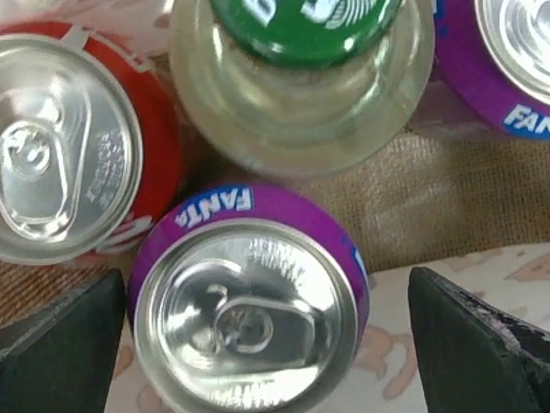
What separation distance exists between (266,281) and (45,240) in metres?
0.06

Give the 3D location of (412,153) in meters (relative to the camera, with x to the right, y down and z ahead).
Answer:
(0.060, -0.023, 0.234)

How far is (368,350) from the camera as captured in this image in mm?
189

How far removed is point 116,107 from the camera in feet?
0.42

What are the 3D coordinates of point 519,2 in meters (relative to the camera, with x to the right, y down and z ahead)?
(0.056, -0.047, 0.121)

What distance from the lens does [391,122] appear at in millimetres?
123

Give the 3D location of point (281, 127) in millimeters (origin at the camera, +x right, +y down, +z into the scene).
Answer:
(1, -17, 116)

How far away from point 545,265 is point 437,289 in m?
0.09

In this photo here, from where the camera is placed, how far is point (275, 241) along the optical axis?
11.7 cm

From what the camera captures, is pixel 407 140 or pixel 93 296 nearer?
pixel 93 296

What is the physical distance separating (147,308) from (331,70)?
70 mm

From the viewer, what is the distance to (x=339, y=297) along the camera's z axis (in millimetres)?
120

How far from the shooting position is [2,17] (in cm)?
12.4

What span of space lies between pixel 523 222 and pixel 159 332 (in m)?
0.18

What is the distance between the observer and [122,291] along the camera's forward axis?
0.472 ft

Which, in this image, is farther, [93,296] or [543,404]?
[93,296]

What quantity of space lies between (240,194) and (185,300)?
1.06 inches

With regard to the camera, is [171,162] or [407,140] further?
[407,140]

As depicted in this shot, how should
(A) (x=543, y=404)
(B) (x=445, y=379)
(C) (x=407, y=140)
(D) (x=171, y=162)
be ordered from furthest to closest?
1. (C) (x=407, y=140)
2. (D) (x=171, y=162)
3. (B) (x=445, y=379)
4. (A) (x=543, y=404)

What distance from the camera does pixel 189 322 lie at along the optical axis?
119mm

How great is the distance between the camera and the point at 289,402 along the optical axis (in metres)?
0.12

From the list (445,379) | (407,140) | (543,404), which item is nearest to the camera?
(543,404)

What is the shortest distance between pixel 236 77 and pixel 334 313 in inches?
2.20
